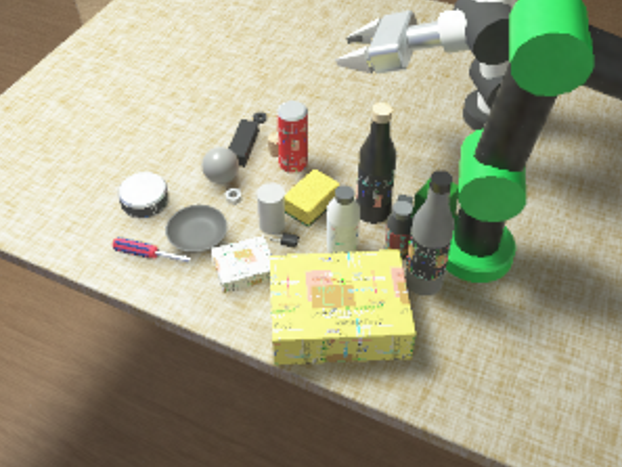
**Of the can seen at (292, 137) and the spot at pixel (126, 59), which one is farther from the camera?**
Looking at the spot at pixel (126, 59) and the can seen at (292, 137), the one further back is the spot at pixel (126, 59).

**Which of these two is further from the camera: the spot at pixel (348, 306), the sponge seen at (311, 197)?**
Between the spot at pixel (348, 306) and the sponge seen at (311, 197), the more distant from the lens is the sponge seen at (311, 197).

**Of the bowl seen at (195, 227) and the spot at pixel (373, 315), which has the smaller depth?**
From the camera's viewpoint, the closer of the bowl seen at (195, 227) and the spot at pixel (373, 315) is the spot at pixel (373, 315).

